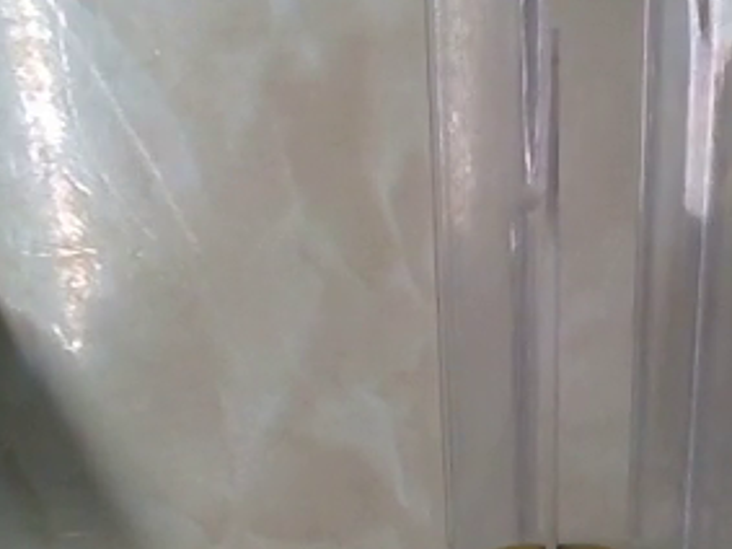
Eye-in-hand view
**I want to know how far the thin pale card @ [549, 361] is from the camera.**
Around 15.9 centimetres

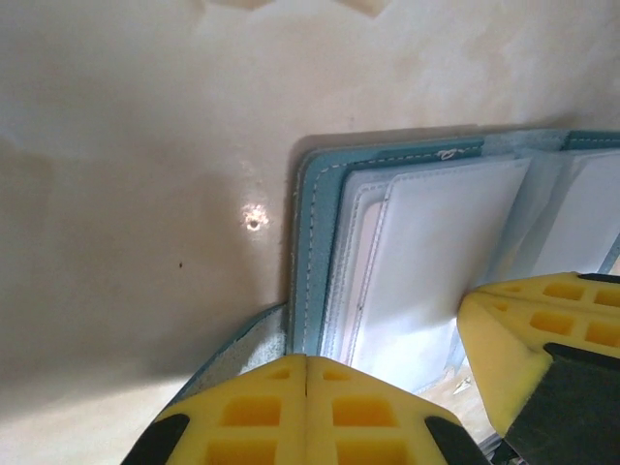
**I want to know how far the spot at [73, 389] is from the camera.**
Around 8.0 centimetres

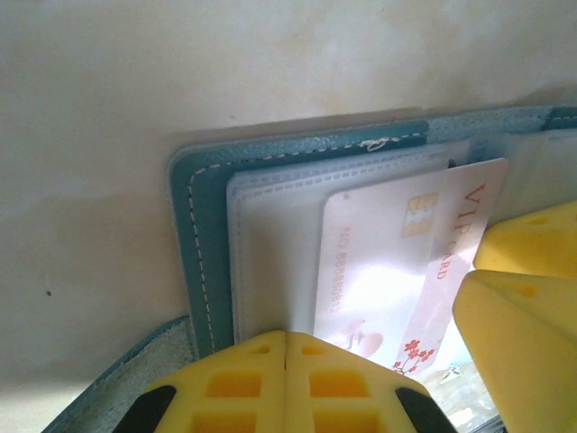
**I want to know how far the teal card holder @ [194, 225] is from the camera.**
Around 6.9 centimetres

